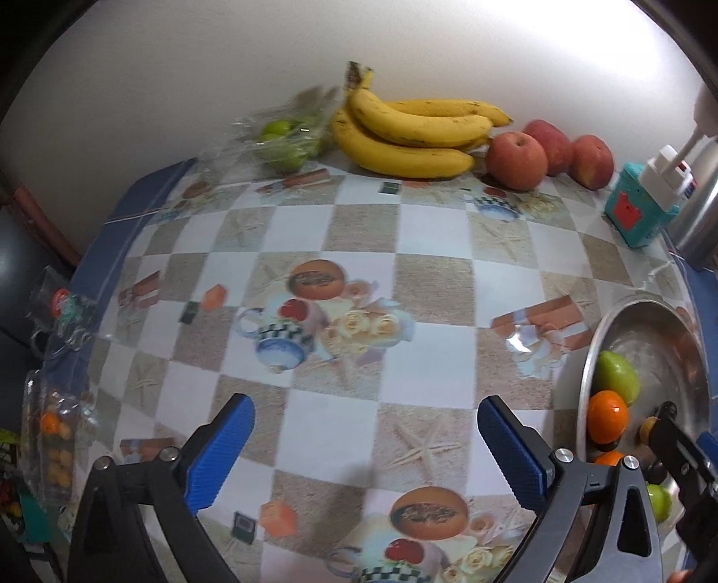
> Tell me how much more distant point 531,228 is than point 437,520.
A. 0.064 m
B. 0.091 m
B
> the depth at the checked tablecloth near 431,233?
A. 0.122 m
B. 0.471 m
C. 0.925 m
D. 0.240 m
D
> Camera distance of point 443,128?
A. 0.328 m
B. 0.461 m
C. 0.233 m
C
